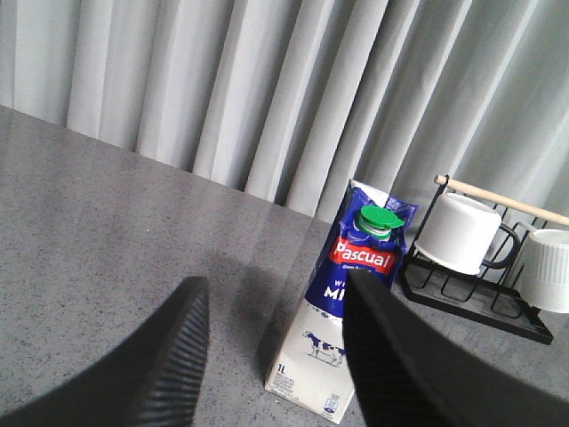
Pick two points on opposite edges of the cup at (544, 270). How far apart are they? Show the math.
Real span ≈ 11.1 cm
Edge pixels: (544, 229), (544, 309)
Span in pixels = 309 − 229 = 80 px
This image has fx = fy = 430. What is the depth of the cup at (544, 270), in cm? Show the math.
Distance = focal length × real span / span in pixels = 430 × 11.1 / 80 = 59.7 cm
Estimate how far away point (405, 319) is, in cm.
9.0
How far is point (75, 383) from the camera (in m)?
0.070
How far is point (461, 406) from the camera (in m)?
0.063
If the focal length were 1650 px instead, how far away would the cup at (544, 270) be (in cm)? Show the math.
Distance = focal length × real span / span in pixels = 1650 × 11.1 / 80 = 228.9 cm
